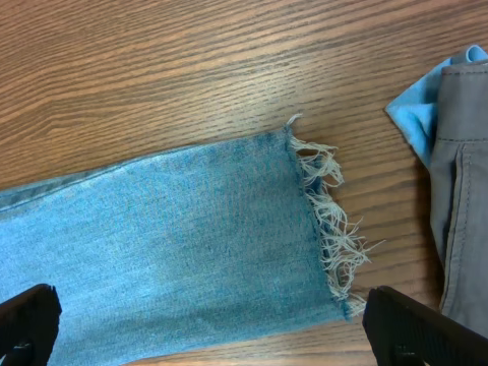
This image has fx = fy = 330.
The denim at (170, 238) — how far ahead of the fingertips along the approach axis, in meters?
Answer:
0.132 m
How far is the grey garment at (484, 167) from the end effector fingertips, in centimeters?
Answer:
16.0 cm
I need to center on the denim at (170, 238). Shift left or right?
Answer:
Left
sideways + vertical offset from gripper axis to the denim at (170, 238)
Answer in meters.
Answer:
Left 0.031 m, then down 0.068 m
